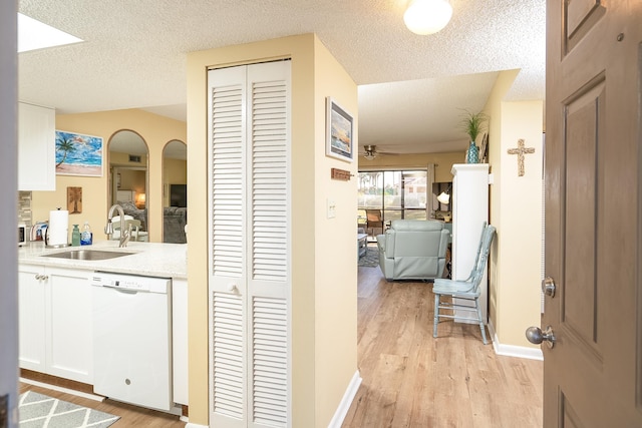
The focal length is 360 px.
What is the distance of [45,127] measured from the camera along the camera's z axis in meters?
3.21

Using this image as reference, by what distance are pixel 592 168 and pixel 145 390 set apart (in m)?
2.52

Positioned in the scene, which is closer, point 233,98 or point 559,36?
point 559,36

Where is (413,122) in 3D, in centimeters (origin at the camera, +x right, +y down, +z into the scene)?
(136, -133, 532)

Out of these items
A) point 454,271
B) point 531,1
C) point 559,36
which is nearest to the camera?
point 559,36

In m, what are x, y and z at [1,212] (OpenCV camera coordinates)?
(-0.34, 0.00, 0.39)

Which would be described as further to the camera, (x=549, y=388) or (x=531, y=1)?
(x=531, y=1)

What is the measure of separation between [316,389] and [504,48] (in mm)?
2012

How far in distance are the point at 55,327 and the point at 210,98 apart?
2.02 m

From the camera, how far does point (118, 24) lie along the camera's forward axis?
1.70 meters

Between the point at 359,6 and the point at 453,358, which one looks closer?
the point at 359,6

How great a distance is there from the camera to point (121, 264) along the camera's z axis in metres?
2.42

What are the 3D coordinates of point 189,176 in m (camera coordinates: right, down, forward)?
(-0.74, -0.21, 2.04)

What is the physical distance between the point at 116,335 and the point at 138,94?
5.86 ft

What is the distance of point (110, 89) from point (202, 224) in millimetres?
1510

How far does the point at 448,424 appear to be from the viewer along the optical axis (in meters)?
2.15

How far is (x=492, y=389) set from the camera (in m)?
2.55

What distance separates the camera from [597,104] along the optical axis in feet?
2.66

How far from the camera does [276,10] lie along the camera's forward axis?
156 cm

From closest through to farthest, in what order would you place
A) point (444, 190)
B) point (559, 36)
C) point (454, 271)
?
1. point (559, 36)
2. point (454, 271)
3. point (444, 190)

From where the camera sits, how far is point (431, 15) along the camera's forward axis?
56.7 inches

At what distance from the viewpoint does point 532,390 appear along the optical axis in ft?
8.29

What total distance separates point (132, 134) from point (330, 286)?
11.2 ft
